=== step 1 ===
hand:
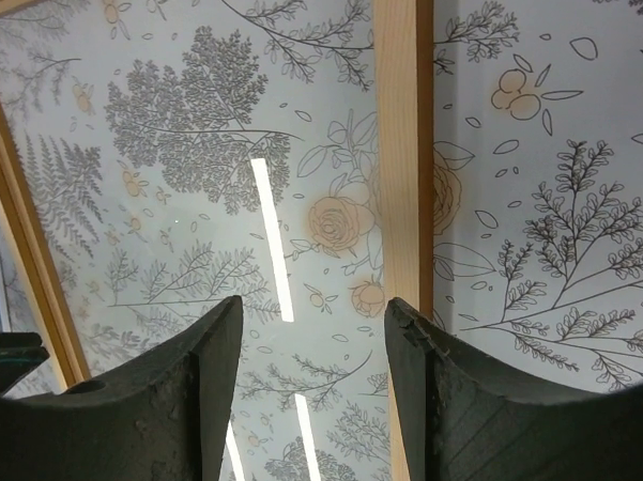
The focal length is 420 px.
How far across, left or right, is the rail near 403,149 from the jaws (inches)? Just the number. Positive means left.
-1.4
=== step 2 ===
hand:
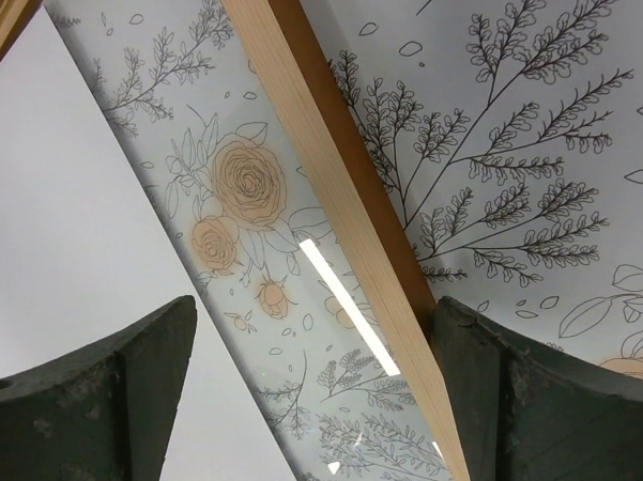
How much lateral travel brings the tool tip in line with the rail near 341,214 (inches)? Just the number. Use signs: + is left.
-0.4
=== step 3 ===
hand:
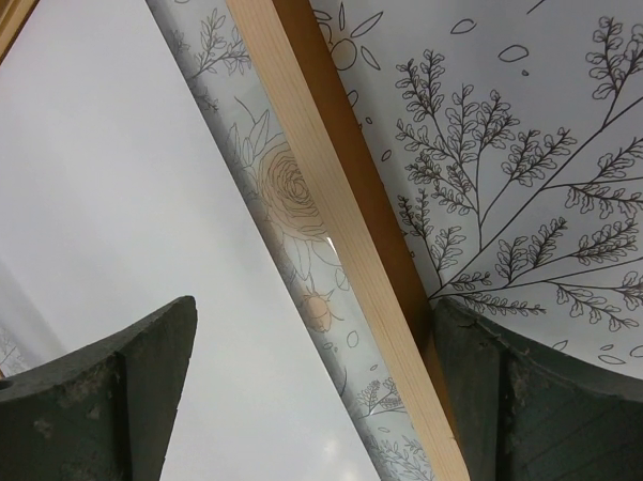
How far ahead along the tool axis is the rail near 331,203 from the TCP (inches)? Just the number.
0.7
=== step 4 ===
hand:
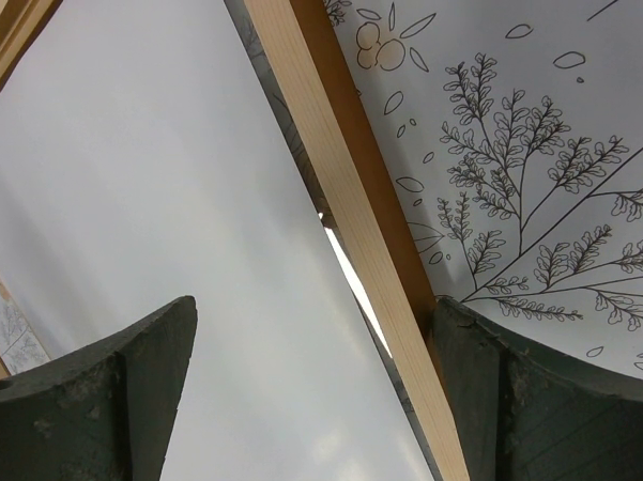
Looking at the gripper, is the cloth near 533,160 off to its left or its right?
right
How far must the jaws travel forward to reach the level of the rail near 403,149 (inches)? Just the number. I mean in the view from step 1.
1.9
